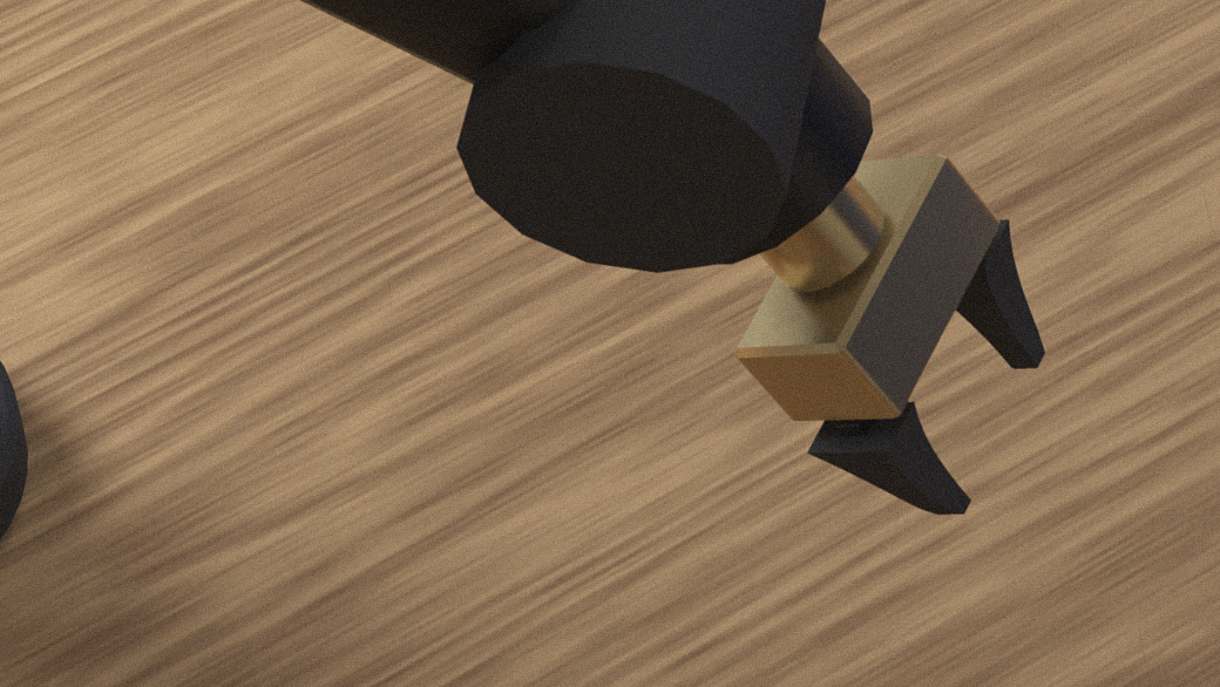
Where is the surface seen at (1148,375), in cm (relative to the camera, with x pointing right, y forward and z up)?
(22.6, 149.8, -1.3)

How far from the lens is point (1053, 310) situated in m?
1.52

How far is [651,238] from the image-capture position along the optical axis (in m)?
1.17

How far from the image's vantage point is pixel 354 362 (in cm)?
150.3

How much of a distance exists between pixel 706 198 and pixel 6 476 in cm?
40.7

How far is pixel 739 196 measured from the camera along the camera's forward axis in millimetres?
1145

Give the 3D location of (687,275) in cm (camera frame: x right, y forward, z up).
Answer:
(3.3, 152.8, 2.9)

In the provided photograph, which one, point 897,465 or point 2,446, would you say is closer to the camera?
point 897,465

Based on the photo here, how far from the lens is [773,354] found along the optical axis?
1.22 metres

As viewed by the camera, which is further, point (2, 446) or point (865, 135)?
point (2, 446)

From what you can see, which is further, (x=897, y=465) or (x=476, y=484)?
(x=476, y=484)

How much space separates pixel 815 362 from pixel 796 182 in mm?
72

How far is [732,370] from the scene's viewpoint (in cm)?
150.0

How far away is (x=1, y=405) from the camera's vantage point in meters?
1.45

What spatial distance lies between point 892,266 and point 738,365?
0.29 metres

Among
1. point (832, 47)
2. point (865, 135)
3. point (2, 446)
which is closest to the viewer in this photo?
point (865, 135)

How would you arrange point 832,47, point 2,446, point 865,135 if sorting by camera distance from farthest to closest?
1. point 832,47
2. point 2,446
3. point 865,135

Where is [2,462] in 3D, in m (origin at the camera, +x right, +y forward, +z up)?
(-0.244, 1.434, -0.048)

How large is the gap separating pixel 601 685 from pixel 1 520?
0.25 metres

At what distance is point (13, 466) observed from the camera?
144.0 centimetres

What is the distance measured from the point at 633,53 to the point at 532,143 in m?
0.06

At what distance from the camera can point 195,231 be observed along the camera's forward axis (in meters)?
1.54

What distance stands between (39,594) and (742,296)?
321mm
